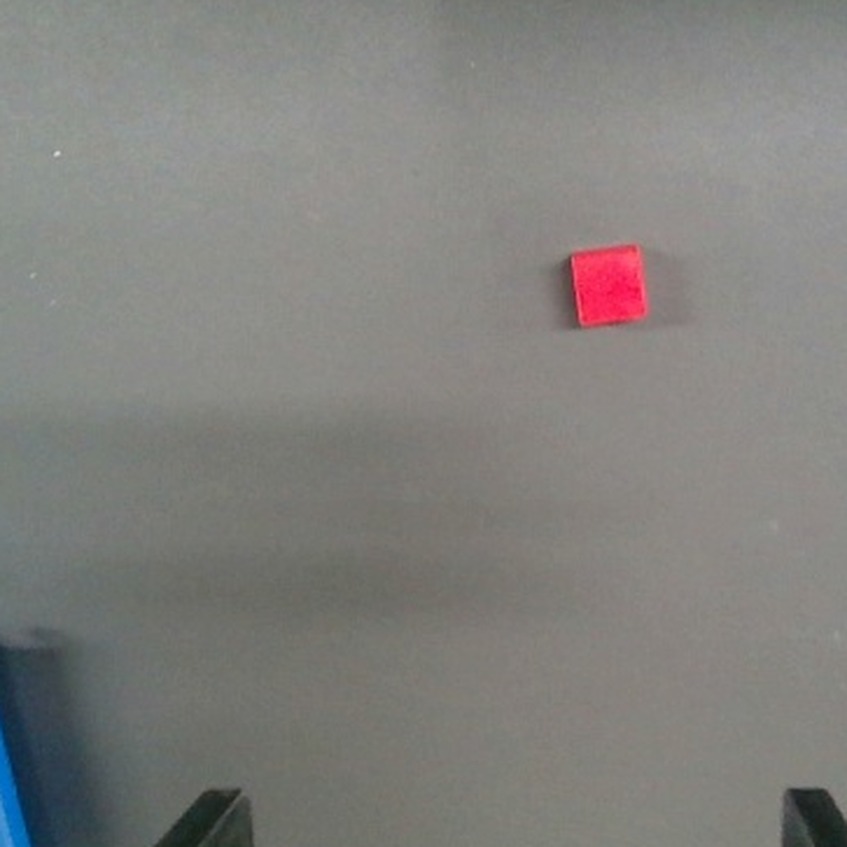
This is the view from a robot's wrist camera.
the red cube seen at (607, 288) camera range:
47.2 centimetres
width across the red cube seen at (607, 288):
3.8 centimetres
